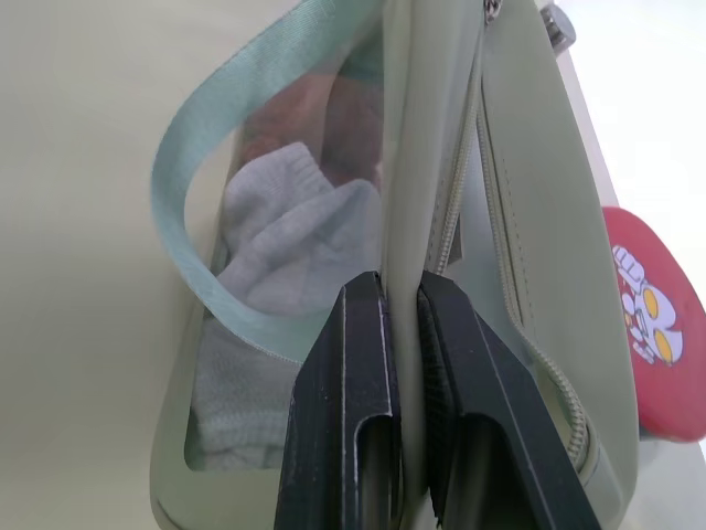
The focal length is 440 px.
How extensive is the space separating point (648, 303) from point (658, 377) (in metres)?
0.066

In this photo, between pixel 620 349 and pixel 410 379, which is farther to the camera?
pixel 620 349

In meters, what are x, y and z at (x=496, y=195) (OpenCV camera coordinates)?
(0.038, -0.017, 0.110)

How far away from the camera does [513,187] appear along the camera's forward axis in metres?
0.113

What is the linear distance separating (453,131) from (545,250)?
0.038 m

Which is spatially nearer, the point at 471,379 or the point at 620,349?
the point at 471,379

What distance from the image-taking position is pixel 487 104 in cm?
11.6

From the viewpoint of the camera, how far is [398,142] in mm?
87

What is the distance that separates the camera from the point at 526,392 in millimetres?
61

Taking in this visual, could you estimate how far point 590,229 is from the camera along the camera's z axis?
0.114 meters

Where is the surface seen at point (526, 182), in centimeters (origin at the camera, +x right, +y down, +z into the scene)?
(4.8, -2.1, 11.5)

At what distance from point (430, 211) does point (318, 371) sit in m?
0.039

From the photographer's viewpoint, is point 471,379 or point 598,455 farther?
point 598,455

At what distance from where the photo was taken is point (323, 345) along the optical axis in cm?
6.7

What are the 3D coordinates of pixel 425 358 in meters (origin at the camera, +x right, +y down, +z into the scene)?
(0.012, 0.015, 0.069)

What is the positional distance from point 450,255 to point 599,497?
0.185ft

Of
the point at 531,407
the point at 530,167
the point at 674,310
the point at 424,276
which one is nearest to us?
the point at 531,407

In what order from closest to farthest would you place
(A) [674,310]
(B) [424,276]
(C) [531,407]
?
(C) [531,407] < (B) [424,276] < (A) [674,310]

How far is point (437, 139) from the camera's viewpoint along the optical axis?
88 mm

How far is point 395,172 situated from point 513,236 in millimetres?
41

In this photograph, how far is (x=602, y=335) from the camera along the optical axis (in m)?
0.104

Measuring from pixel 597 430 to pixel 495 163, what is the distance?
6.6 cm

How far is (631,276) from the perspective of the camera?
0.363 metres
